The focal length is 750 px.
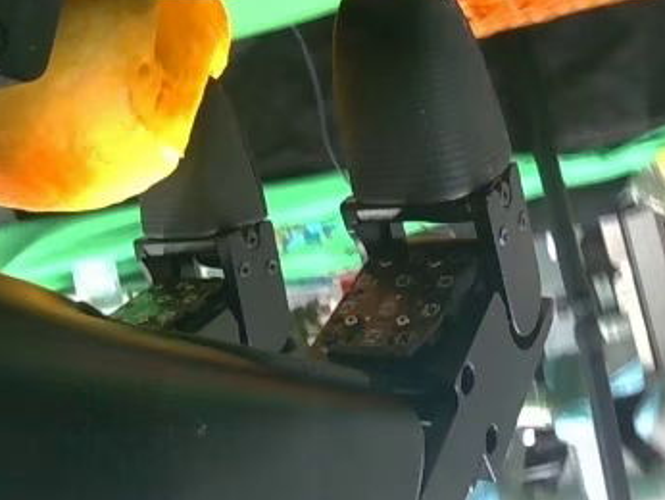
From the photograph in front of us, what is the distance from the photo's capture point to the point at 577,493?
154.9 cm

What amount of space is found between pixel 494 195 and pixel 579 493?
1611 millimetres

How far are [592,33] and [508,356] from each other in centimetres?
77.8

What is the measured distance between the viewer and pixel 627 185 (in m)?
0.978

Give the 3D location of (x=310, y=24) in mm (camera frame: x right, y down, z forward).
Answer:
(-23, -246, 812)

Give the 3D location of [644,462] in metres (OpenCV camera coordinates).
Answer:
(0.616, 0.422, 1.419)

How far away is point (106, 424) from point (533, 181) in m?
0.791

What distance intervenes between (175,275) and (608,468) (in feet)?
2.509

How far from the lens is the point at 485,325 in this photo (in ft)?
0.343

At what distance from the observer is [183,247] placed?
0.144 meters

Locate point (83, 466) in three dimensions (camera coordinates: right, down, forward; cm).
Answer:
(-1.7, 1.5, 5.6)

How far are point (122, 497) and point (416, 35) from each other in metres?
0.072

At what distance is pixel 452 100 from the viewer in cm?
10.6

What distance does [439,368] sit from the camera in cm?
10.0

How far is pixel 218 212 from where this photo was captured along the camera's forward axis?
0.141 metres

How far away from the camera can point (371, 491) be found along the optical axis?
76mm

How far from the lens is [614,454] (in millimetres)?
789
